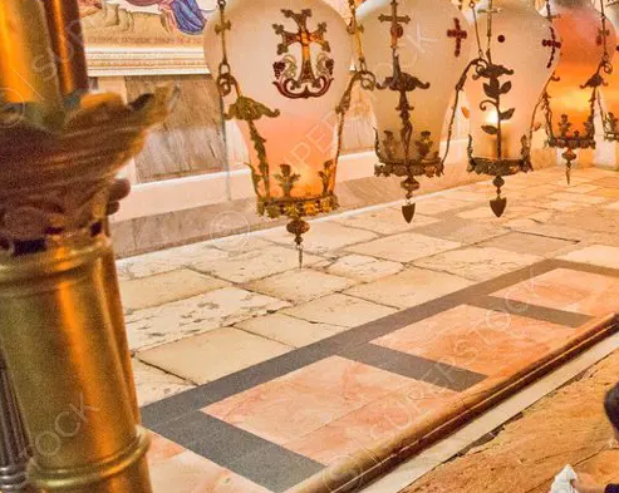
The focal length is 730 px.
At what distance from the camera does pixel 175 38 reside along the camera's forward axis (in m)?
7.57

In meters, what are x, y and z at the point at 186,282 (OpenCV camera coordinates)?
(-1.01, 0.31, 6.50)

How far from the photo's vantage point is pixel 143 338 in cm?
519

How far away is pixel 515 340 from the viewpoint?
4616 millimetres

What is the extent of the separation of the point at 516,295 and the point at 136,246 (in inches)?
150

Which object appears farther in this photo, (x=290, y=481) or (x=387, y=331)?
(x=387, y=331)

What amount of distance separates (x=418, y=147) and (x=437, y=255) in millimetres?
5558

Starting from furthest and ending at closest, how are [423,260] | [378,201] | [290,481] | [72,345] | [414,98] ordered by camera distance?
[378,201], [423,260], [290,481], [414,98], [72,345]

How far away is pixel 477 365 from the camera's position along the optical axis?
4.28m

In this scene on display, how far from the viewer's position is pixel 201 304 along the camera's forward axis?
589 cm

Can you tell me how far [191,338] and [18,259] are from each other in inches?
184

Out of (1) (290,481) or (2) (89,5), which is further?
(2) (89,5)

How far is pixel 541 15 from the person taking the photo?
4.47ft

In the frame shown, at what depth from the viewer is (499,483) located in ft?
7.45

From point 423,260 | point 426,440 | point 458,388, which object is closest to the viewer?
point 426,440

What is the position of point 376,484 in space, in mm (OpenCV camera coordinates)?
(219, 769, 2339)

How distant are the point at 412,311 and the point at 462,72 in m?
4.12

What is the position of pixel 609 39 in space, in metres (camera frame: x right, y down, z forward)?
(0.63, -0.44, 1.45)

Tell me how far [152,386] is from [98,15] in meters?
4.09

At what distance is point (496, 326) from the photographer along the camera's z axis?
16.1 feet

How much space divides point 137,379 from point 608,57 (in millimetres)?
3584

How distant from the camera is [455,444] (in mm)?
2519

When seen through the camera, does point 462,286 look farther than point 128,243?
No
